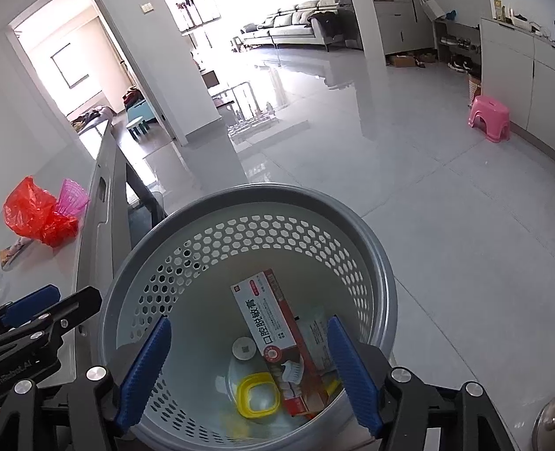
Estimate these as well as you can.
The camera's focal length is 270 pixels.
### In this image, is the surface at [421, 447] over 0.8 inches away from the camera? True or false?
true

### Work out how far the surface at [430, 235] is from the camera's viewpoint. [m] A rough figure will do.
1.03 metres

